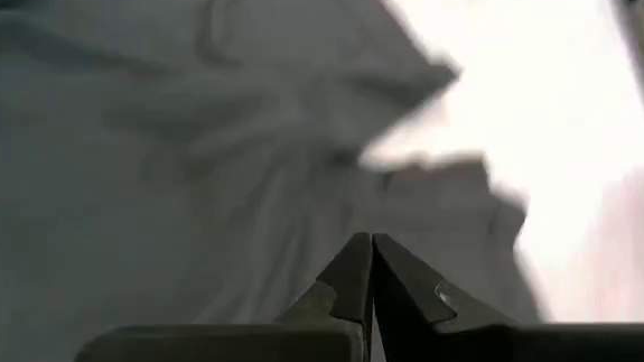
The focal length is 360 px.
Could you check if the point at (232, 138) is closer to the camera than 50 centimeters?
yes
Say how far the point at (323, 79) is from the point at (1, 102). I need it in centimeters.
around 17.6 centimeters
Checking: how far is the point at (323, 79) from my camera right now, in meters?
around 0.251 meters
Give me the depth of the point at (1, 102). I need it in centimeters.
around 18.9 centimeters
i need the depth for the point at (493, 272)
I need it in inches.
around 9.0 inches
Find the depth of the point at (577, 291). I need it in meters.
around 0.243 meters
